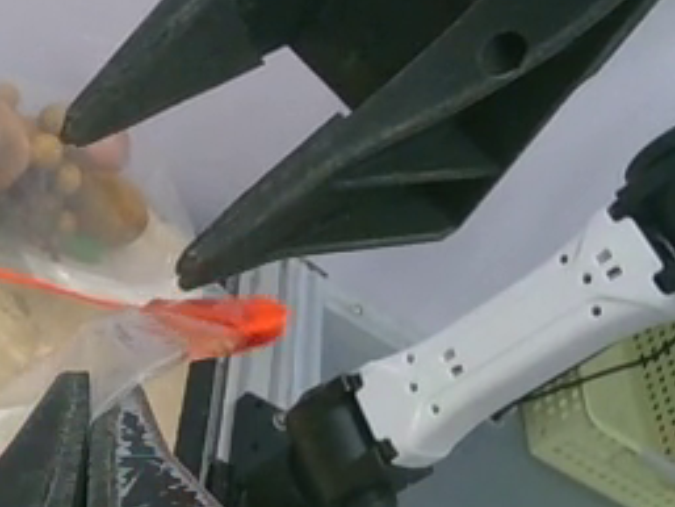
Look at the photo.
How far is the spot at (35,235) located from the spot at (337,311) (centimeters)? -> ~34.3 centimeters
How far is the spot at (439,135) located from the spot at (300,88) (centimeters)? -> ~63.0 centimeters
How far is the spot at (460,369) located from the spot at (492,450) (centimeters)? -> ~40.4 centimeters
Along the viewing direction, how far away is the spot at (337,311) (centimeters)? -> ~97.1 centimeters
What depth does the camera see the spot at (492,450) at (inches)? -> ~39.8 inches
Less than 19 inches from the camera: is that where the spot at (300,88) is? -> no
